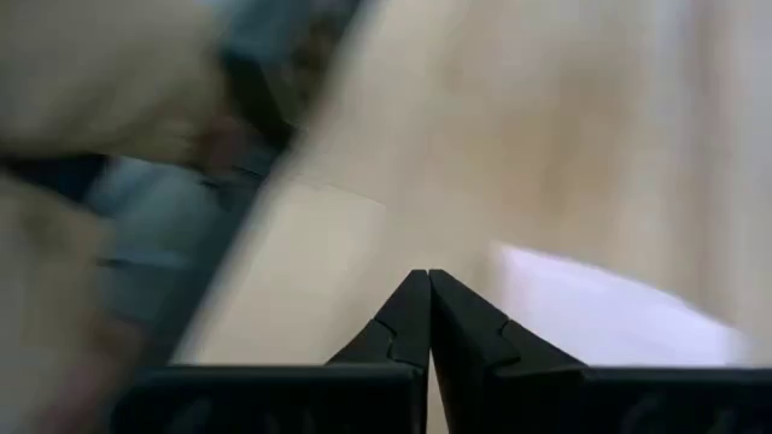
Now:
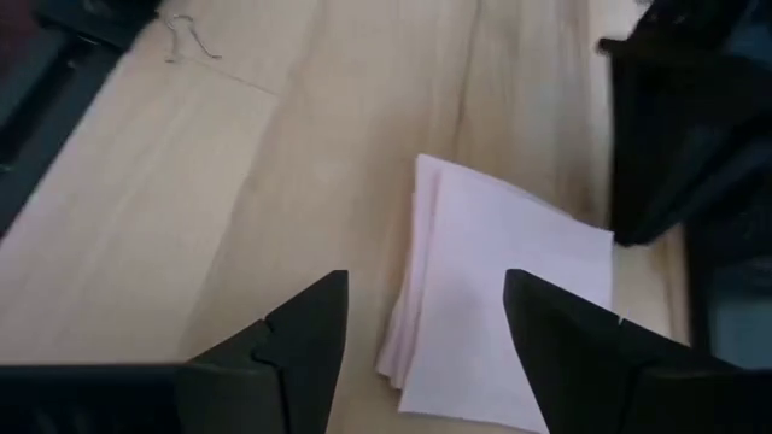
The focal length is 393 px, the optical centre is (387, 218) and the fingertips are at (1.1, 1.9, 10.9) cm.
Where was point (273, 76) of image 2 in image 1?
[382, 191]
